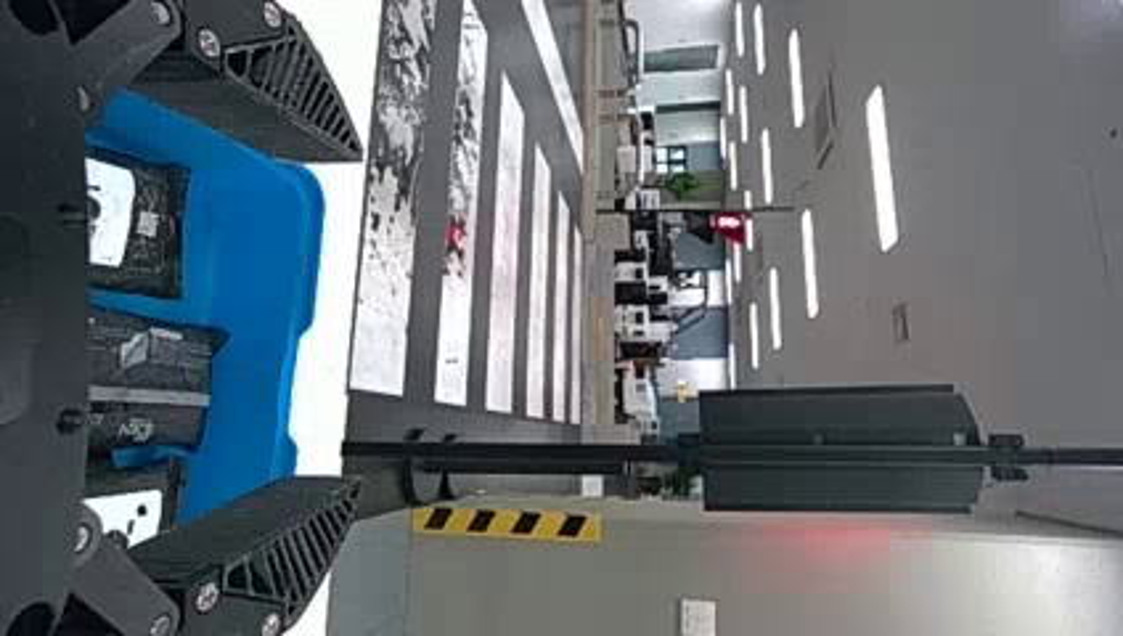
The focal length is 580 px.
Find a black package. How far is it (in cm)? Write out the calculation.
Pixel: (133, 189)
Endpoints: (130, 289), (137, 159)
Size in the image = √((137 − 130)² + (289 − 159)²) = 130 px
Real size ≈ 7.7 cm
Distance = focal length × real size ÷ size in the image = 580 × 7.7 ÷ 130 = 34.4 cm
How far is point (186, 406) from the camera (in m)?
0.367
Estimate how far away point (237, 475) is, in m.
0.397
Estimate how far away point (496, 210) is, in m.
3.626
